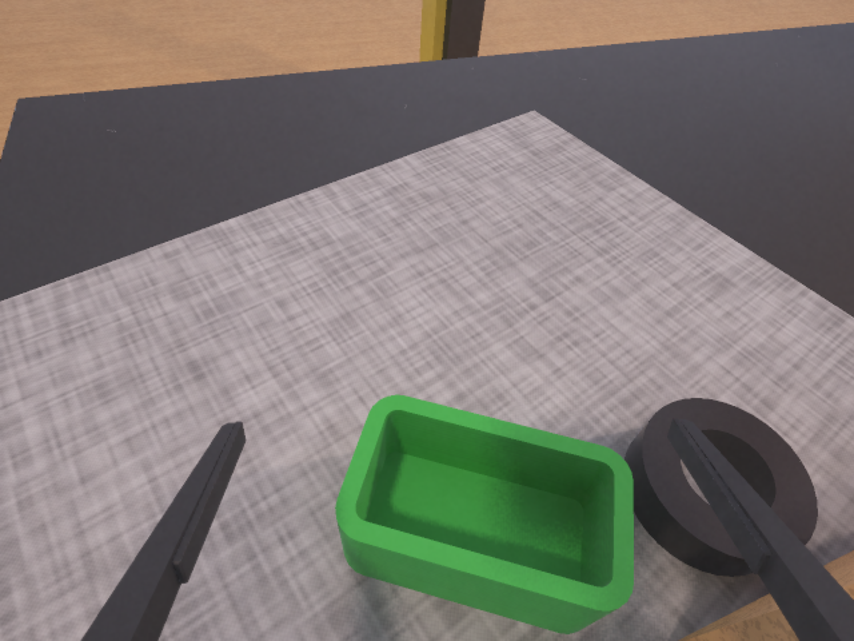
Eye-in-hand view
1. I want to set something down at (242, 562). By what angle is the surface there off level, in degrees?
0°.
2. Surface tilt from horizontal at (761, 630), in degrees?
90°.
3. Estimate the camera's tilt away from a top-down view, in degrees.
39°.
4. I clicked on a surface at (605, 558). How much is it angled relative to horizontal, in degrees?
90°.
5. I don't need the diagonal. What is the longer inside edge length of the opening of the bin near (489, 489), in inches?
2.9 inches.
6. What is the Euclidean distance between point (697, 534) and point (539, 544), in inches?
2.0 inches.
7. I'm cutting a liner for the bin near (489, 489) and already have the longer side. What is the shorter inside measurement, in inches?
1.4 inches.
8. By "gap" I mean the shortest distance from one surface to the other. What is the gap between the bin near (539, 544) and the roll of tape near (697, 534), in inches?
0.6 inches.
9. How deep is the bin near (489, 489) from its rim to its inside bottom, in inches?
1.2 inches.
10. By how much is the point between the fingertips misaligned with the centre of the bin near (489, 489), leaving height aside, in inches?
0.6 inches.
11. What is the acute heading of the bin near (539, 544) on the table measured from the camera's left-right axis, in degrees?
14°.
